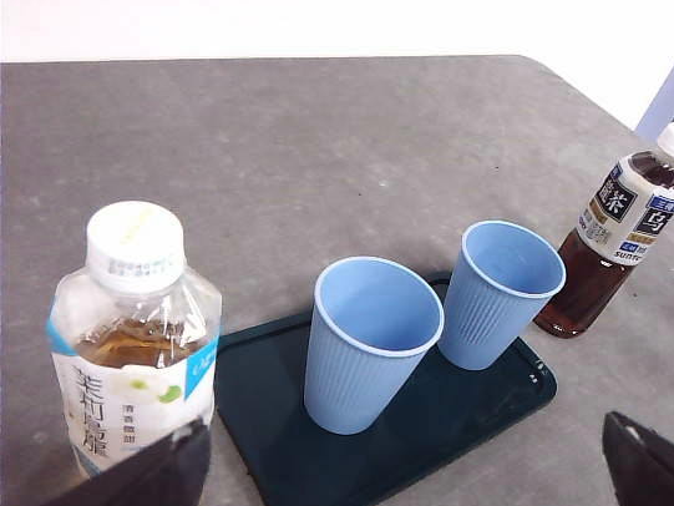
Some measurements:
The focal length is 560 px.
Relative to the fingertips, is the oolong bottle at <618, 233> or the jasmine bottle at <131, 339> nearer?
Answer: The jasmine bottle
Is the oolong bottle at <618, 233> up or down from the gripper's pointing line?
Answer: Down
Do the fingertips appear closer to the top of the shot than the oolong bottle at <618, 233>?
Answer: No
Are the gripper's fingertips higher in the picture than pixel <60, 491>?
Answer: Yes
